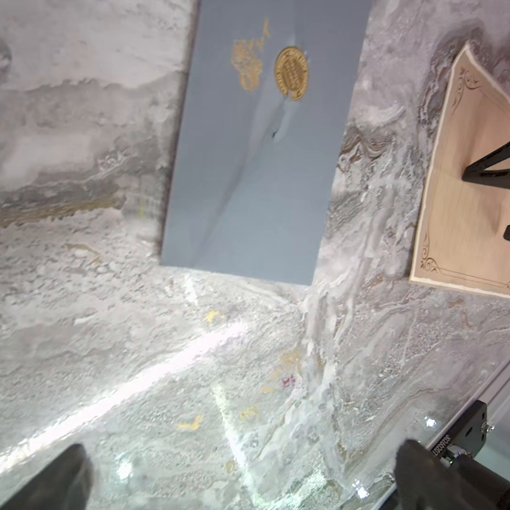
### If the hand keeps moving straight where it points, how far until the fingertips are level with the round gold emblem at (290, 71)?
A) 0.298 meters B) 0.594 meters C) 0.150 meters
C) 0.150 meters

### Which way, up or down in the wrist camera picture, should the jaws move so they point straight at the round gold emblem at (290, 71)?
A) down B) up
B) up

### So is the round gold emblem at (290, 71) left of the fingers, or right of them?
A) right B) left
A) right

